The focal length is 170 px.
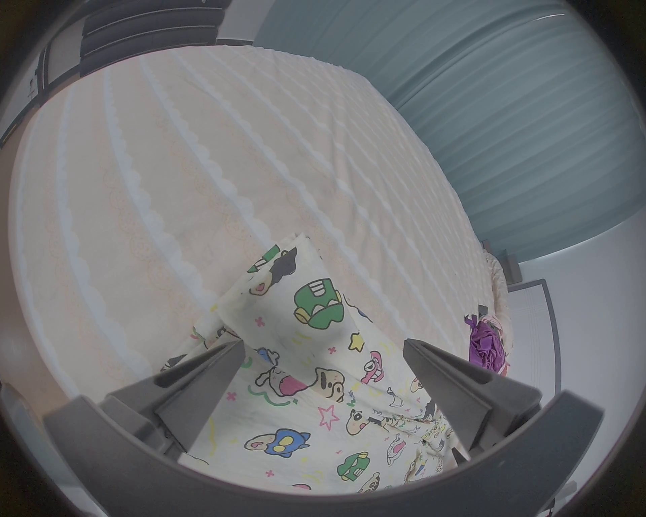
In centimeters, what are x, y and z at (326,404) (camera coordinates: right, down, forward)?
(0.4, 13.8, 13.5)

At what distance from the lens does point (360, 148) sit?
33.0 centimetres

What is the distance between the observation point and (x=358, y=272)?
219 millimetres

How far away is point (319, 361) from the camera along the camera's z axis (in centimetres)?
14.5

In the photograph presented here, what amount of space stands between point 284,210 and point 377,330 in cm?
18.4

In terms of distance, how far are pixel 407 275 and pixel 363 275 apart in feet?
0.366

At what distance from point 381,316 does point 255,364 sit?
165mm

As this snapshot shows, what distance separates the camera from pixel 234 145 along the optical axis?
17.0 cm

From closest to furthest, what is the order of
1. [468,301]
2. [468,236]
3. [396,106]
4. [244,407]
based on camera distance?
[244,407]
[468,301]
[468,236]
[396,106]

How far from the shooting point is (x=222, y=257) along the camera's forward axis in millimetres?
136

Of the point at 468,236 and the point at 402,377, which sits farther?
the point at 468,236

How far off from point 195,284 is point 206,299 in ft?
0.049

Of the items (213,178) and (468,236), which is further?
(468,236)

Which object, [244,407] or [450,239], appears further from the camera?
[450,239]

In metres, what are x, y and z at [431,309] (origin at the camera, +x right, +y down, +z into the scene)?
(0.213, 0.099, 0.301)

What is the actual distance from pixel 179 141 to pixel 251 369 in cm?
23.7

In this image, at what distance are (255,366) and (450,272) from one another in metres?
0.512

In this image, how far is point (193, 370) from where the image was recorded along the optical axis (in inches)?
2.04

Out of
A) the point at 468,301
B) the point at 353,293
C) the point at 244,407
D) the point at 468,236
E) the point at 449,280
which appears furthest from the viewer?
the point at 468,236

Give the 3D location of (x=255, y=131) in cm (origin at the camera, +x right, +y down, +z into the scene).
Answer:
(-9.0, -17.1, 19.3)

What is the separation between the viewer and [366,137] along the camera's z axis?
0.371m

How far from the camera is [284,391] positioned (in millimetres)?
122

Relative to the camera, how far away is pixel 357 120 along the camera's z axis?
1.259 ft
